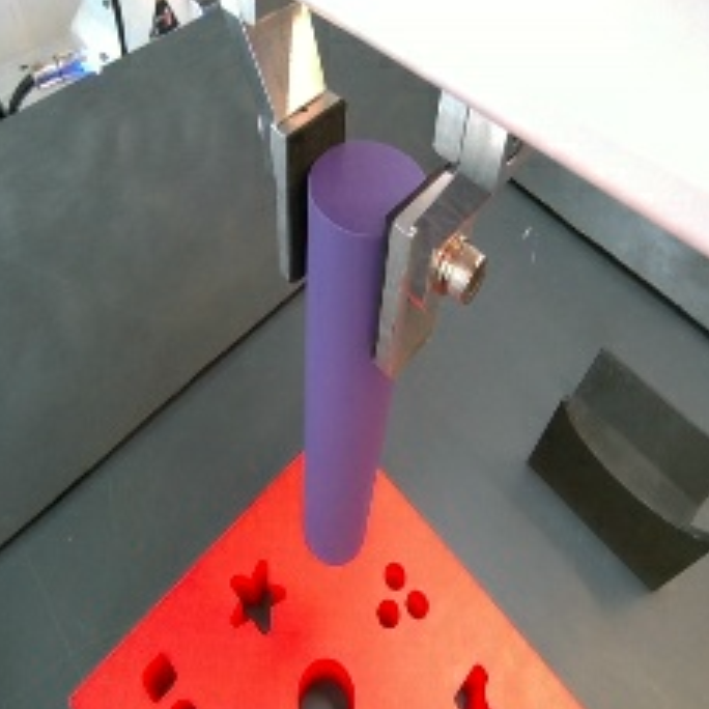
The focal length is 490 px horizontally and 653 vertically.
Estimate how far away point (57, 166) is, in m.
0.375
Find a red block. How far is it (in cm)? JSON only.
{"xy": [321, 667], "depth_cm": 31.5}
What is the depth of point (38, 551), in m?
0.384
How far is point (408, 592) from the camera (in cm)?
32.3
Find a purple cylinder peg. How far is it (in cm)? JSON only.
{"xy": [346, 356], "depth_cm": 15.7}
